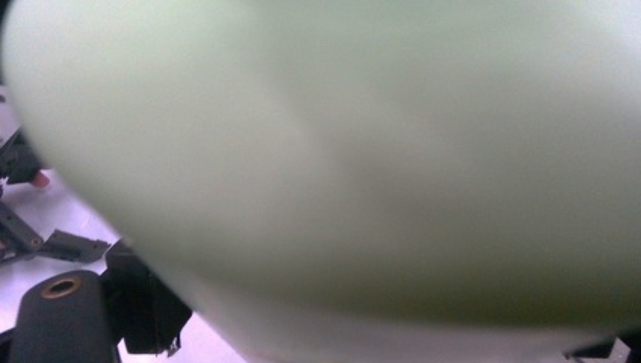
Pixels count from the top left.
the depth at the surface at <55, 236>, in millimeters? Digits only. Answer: 242
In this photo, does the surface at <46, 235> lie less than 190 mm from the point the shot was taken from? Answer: No
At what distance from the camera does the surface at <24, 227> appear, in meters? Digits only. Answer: 0.232
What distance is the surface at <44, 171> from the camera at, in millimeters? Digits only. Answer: 291
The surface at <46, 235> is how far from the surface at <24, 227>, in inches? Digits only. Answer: 2.4
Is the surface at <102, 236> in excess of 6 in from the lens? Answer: Yes
